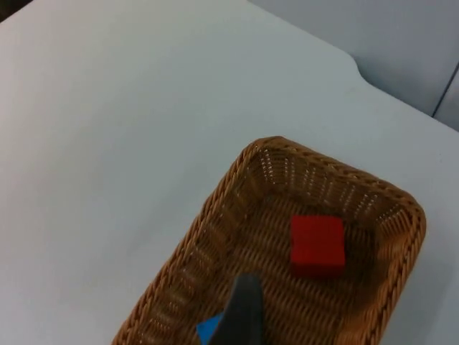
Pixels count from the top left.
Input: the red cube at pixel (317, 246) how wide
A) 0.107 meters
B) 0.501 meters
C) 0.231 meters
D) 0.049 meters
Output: D) 0.049 meters
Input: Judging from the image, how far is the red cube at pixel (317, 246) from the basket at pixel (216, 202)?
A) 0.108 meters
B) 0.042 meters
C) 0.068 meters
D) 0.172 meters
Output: A) 0.108 meters
